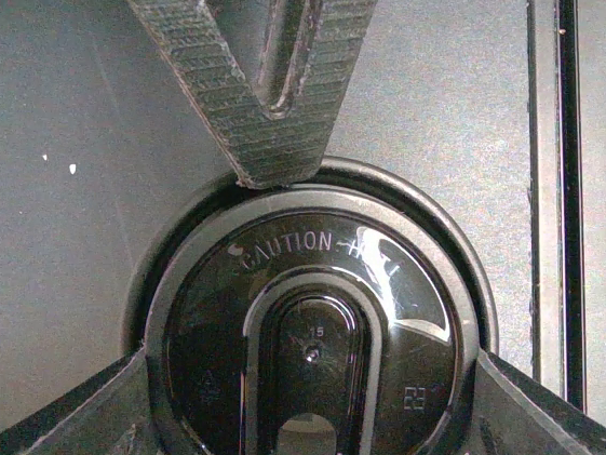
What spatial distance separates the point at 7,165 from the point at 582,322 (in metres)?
0.291

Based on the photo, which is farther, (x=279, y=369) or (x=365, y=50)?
(x=365, y=50)

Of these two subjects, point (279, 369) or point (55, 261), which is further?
point (55, 261)

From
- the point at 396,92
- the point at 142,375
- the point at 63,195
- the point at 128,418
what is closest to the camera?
the point at 128,418

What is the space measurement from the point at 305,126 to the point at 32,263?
201 millimetres

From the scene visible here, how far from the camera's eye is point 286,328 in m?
0.089

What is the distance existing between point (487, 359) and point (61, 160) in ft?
0.727

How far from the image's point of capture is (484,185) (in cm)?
18.9

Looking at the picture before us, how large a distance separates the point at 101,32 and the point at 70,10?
0.023m

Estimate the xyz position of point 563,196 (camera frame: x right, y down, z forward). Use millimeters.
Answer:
(115, -14, 183)

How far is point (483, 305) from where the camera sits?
0.317 feet

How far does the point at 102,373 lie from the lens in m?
0.078

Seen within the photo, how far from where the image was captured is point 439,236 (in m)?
0.099

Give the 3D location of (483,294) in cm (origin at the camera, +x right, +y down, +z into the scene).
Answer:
(4.2, 1.6, 9.7)

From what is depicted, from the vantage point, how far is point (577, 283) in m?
0.179

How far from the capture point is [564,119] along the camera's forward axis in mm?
186

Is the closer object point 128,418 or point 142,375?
point 128,418

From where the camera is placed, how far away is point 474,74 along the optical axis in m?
0.193

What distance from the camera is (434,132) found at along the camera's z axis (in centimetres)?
19.4

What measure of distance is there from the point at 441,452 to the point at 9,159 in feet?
0.808

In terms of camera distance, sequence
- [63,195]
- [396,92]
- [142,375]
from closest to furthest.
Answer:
[142,375] < [396,92] < [63,195]

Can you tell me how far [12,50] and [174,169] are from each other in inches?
4.61

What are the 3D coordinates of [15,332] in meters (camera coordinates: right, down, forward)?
(-0.147, 0.054, 0.217)
